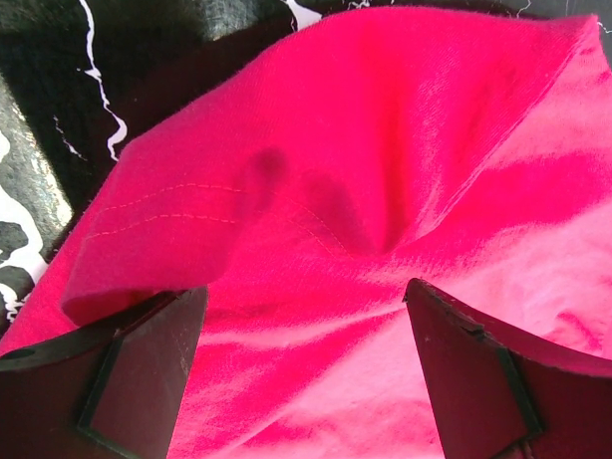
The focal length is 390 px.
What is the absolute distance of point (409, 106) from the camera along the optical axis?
0.11 m

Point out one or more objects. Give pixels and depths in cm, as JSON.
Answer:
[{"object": "red cloth", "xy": [388, 188], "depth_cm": 12.0}]

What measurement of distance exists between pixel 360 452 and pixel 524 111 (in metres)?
0.24

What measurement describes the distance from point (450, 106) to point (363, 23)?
0.112 feet

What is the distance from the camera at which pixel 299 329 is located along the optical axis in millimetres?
169

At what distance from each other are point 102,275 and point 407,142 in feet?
0.30

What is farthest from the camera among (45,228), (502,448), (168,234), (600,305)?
(600,305)

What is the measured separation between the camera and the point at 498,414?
8.0 centimetres

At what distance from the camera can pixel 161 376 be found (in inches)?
4.33

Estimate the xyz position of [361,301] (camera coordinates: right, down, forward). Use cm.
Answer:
(2.4, 3.1, 17.0)

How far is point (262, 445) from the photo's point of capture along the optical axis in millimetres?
223

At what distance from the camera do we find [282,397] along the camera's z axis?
18.7cm

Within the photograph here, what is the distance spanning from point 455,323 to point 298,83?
0.08m

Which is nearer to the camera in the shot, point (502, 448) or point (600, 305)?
point (502, 448)

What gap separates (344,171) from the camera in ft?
0.37

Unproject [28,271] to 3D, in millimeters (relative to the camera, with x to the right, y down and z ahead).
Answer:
(-90, 14, 125)

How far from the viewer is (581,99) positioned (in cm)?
16.5

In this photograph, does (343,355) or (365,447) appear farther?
(365,447)
